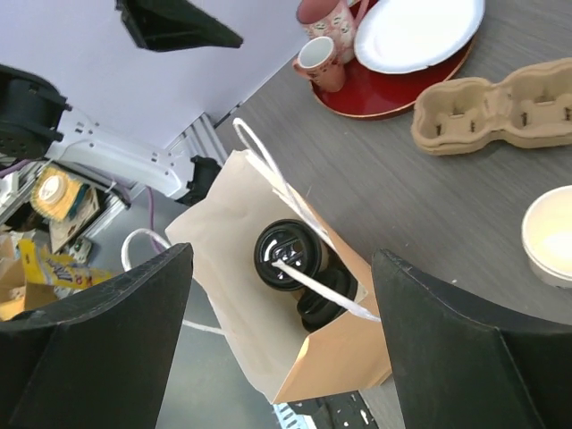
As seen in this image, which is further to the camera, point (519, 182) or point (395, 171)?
point (395, 171)

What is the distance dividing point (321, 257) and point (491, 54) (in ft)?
1.42

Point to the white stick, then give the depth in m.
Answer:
(326, 290), 0.266 m

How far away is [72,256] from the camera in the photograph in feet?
3.00

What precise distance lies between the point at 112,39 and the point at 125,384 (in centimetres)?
75.3

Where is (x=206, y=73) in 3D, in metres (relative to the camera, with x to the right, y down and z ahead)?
(-0.187, -0.322, 0.798)

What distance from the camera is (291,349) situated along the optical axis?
0.34 metres

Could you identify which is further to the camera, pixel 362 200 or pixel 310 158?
pixel 310 158

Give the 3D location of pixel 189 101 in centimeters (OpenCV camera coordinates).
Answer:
(-23.4, -26.8, 82.9)

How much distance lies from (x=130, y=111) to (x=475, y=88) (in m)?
0.69

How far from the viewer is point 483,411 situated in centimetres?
7.0

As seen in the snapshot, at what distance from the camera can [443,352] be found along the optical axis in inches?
3.24

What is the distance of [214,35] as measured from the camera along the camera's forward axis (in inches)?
11.17

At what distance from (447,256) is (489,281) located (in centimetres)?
5.8

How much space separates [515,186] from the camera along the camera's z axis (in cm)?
46.3

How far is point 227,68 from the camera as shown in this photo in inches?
31.91

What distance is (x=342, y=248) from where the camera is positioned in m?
0.28
